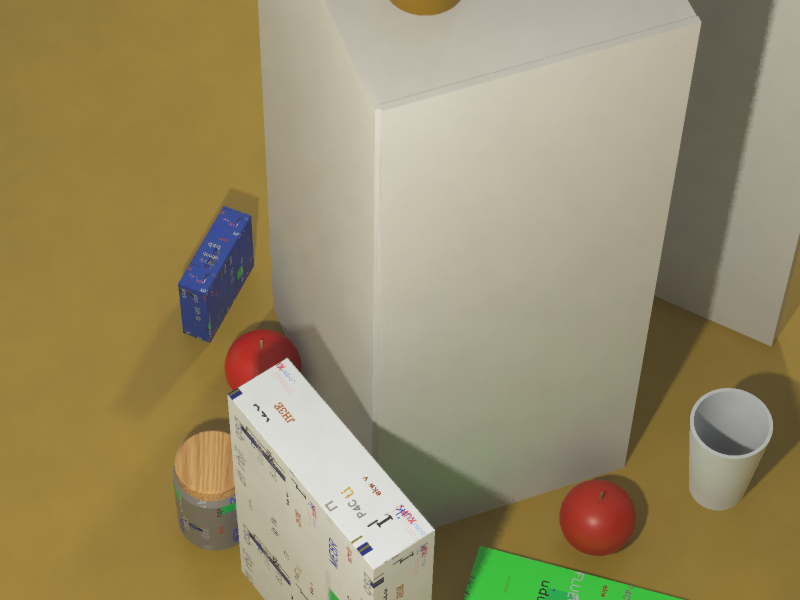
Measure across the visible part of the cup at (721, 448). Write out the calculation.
Actual span ~ 6.1 cm
Edges: (689, 448), (764, 450)
Span in the image = sqrt((764 - 689)**2 + (450 - 448)**2) = 75 px
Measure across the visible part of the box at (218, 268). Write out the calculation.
Actual span ~ 11.8 cm
Edges: (183, 332), (249, 215)
Span in the image = sqrt((249 - 183)**2 + (332 - 215)**2) = 134 px
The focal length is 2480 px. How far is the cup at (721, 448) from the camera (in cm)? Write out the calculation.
Depth = focal length * actual span / span in the image = 2480 * 6.1 / 75 = 201.7 cm
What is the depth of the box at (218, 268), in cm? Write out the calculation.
Depth = focal length * actual span / span in the image = 2480 * 11.8 / 134 = 218.4 cm
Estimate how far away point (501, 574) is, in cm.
200.2
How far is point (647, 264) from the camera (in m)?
1.83
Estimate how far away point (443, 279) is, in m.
1.75
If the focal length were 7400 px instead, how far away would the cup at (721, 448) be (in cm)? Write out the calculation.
Depth = focal length * actual span / span in the image = 7400 * 6.1 / 75 = 601.9 cm
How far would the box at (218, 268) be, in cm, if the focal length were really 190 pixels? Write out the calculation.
Depth = focal length * actual span / span in the image = 190 * 11.8 / 134 = 16.7 cm
